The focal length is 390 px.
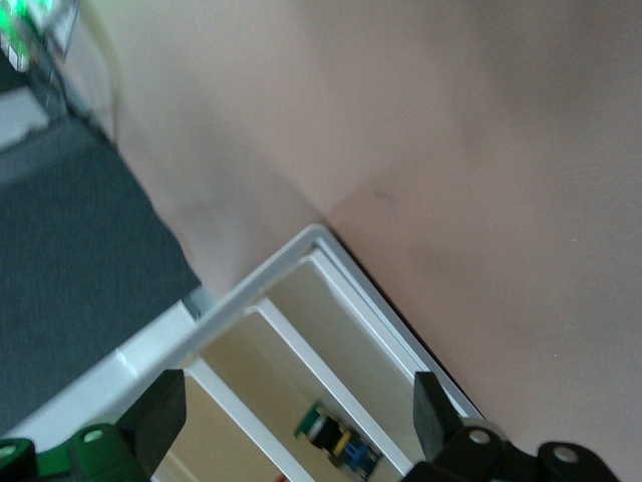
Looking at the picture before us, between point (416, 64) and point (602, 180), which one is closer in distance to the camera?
point (602, 180)

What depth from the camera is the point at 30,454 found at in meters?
0.098

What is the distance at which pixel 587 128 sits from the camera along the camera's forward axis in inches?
6.77

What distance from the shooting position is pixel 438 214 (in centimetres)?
25.8

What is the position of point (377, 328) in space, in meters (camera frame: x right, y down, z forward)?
(0.048, 0.074, 0.346)

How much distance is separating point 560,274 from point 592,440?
155 mm

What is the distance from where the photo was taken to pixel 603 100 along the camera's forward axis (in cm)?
16.2

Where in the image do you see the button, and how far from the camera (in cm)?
(336, 442), 35.0 cm

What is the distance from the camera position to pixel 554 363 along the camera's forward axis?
26.7 centimetres

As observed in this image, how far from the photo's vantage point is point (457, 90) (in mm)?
201

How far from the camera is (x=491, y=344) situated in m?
0.299

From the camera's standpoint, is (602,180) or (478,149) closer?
(602,180)

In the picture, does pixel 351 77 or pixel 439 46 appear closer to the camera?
pixel 439 46

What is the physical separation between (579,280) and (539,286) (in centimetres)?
2.4

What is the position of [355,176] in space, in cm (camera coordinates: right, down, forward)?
(2.3, -5.1, 28.9)

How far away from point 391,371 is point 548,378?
0.141m

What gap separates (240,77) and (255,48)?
36mm

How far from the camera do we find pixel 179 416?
144 mm
